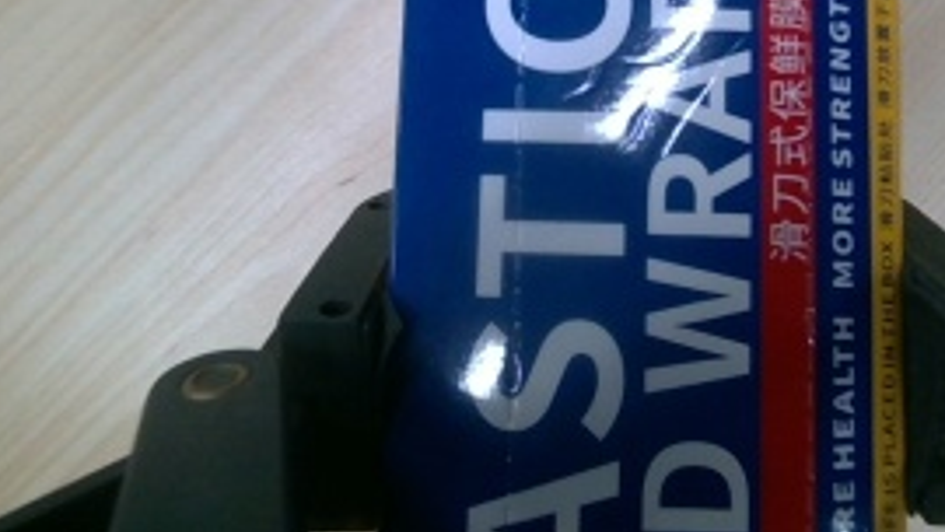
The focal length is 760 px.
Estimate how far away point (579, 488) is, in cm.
7.5
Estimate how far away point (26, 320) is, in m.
0.168
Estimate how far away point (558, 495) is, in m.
0.075
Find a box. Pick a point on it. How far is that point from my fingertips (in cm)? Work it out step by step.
Where the fingertips would meet: at (622, 232), depth ≈ 11.2 cm
Box: at (649, 435), depth ≈ 7.6 cm
Ahead = object depth − fingertip depth = 7.6 − 11.2 = -3.6 cm
Right of the fingertips ≈ -0.1 cm
Down from the fingertips ≈ 1.8 cm
Distance = √(ahead² + right² + down²) = √((-3.6)² + (-0.1)² + 1.8²) = 4.0 cm
